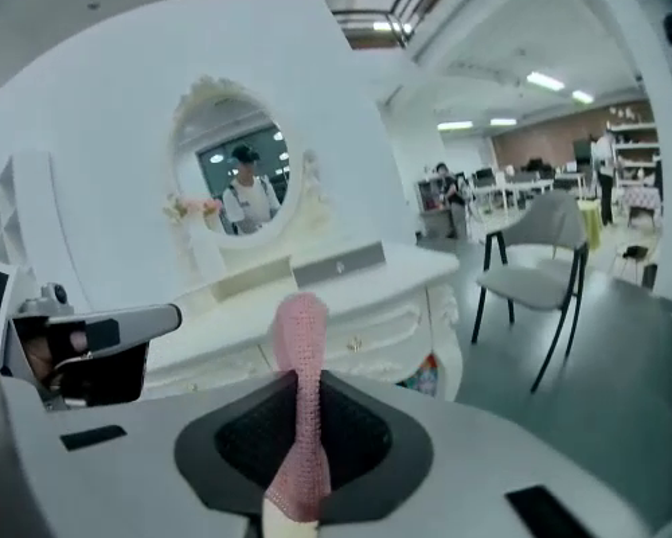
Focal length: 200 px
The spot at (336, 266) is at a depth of 20.7 inches.
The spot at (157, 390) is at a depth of 13.8 inches.
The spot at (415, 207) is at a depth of 149.3 inches.
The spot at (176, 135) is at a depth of 22.7 inches.
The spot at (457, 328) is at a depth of 49.6 inches.
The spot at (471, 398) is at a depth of 30.7 inches.
